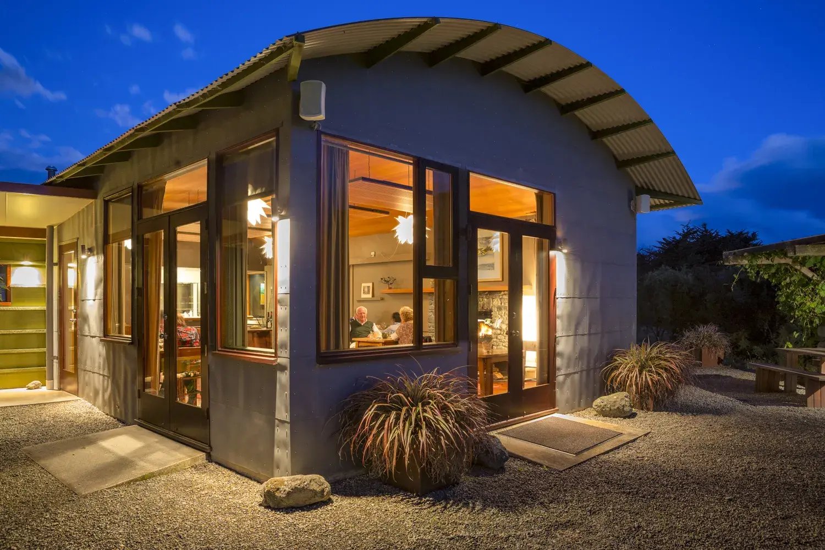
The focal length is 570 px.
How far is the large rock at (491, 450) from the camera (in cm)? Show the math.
Edges: (496, 436), (484, 468)
Physical size: about 27.2 cm
Size in the image = sqrt((496 - 484)^2 + (468 - 436)^2) = 34 px
Distance = focal length * physical size / size in the image = 570 * 27.2 / 34 = 456.0 cm
